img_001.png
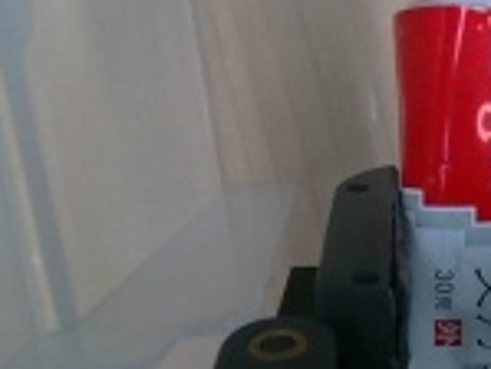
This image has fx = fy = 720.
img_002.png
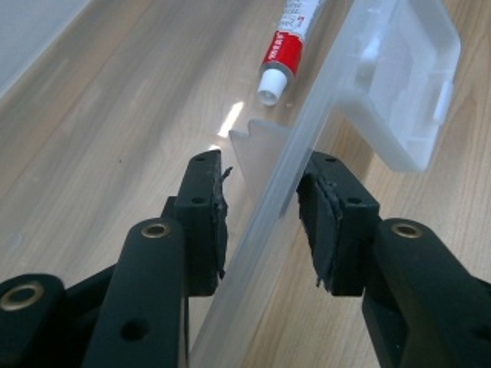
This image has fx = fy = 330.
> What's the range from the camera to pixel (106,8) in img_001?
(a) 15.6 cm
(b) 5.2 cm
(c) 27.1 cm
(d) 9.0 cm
a
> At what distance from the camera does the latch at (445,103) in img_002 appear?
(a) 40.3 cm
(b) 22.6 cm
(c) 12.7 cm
c
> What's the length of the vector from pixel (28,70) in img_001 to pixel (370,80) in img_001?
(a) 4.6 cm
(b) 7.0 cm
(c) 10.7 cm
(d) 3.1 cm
b
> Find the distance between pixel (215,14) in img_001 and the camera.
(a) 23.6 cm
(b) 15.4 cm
b
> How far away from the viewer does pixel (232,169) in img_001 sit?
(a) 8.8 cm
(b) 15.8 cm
b
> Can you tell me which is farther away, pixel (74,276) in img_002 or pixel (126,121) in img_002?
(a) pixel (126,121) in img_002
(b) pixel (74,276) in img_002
a
